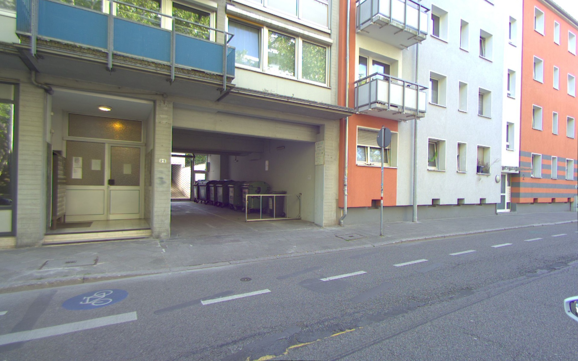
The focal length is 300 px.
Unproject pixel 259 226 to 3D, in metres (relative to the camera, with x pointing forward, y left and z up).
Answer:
(9.16, 0.97, -1.32)

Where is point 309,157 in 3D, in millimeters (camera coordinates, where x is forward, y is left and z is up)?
(11075, -669, 898)

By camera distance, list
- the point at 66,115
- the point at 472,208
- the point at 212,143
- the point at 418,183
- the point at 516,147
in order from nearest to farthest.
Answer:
the point at 66,115, the point at 418,183, the point at 212,143, the point at 472,208, the point at 516,147

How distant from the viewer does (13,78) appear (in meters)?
6.13

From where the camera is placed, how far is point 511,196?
1697 centimetres

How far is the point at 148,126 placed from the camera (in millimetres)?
8230

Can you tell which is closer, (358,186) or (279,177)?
(358,186)

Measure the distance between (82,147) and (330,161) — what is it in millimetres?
7599

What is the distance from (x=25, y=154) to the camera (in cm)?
615

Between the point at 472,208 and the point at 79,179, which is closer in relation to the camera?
the point at 79,179

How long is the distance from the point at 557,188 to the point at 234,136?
832 inches

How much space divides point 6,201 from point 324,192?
8002 mm

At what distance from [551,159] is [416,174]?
13.6 meters

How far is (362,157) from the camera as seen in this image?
1133cm

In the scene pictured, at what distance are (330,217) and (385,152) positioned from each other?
12.4 feet

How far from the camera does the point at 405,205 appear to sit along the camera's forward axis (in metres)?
12.3

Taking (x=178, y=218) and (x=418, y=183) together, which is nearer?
(x=178, y=218)

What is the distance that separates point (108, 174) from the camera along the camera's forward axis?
29.6ft

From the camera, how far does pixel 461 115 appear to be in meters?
13.9

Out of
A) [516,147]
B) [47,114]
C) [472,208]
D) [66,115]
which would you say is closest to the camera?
[47,114]

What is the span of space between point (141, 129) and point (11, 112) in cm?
350

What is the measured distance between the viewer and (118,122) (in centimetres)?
914

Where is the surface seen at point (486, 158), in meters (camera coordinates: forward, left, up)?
(15.18, -9.99, 1.21)
